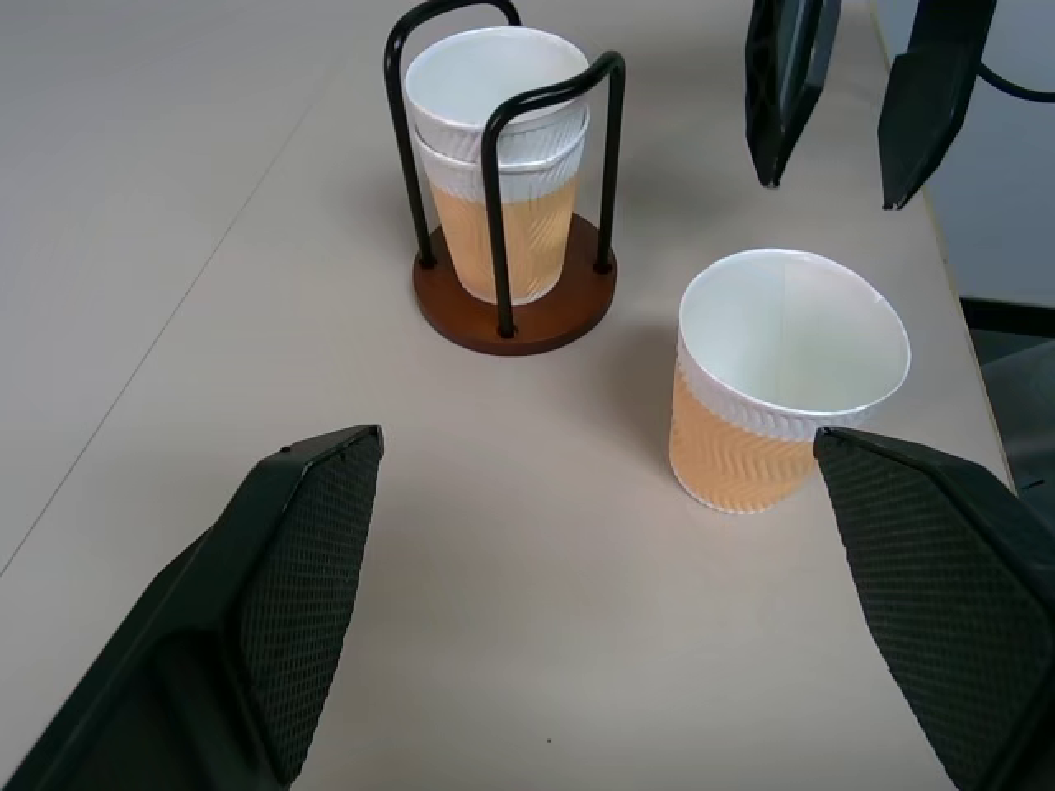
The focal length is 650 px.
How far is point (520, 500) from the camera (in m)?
0.265
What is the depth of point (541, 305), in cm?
31.2
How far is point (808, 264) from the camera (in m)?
0.224
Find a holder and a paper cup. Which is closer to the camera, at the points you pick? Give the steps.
Holder: pixel (569, 312), depth ≈ 30.9 cm
Paper cup: pixel (793, 346), depth ≈ 24.8 cm
Compare the depths: 24.8 < 30.9
Answer: paper cup
